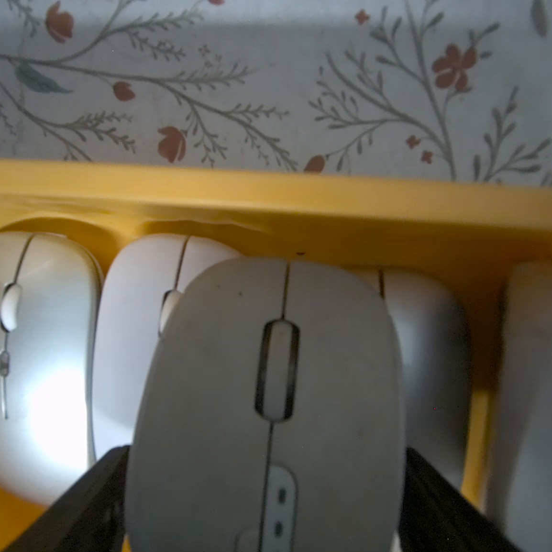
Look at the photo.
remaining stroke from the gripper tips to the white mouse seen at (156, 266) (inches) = 1.3
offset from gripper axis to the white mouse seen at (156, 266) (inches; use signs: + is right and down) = -1.4, -1.8
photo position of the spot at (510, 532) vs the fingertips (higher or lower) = lower
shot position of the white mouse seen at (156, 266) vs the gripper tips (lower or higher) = higher
